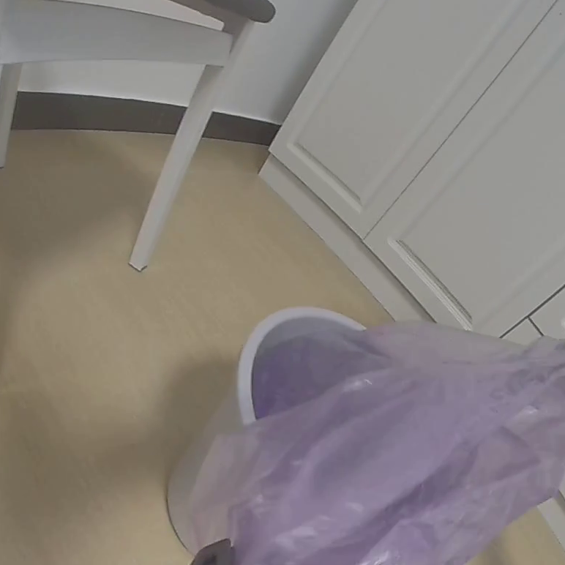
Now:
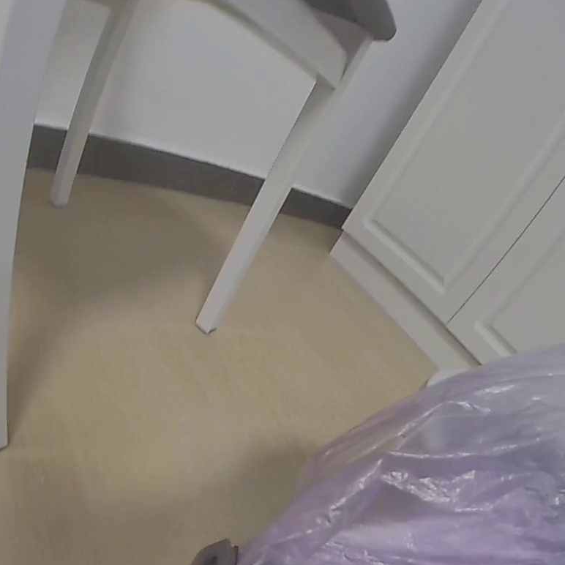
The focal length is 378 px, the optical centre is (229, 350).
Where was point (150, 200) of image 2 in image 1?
[81, 146]
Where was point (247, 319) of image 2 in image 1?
[174, 253]
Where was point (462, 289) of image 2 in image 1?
[376, 208]
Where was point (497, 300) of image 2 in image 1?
[407, 218]
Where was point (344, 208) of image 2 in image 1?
[272, 126]
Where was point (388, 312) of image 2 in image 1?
[312, 229]
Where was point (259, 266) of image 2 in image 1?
[186, 199]
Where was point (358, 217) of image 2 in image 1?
[283, 141]
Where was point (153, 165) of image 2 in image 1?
[80, 109]
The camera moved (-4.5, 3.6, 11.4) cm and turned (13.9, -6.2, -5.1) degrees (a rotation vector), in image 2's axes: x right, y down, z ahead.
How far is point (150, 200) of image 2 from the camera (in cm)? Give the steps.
In image 1: (81, 146)
Lens distortion: too large to triangulate
Depth by eye: about 80.0 cm
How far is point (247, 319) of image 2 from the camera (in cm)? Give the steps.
In image 1: (174, 253)
Lens distortion: small
Without the rotation = (174, 253) rotated by (-13.9, 6.2, 5.1) degrees = (221, 345)
Parallax in x = 221 - 247 = -26 px
Pixels from centre = 221 - 229 = -8 px
Depth = (focal length * move right - pixels from centre * move ahead) / parallax = (378 * (-4.5) - (-8) * 11.4) / (-26) = (-1701 - (-91.2)) / (-26) = -1609.8 / (-26) = 61.9 cm
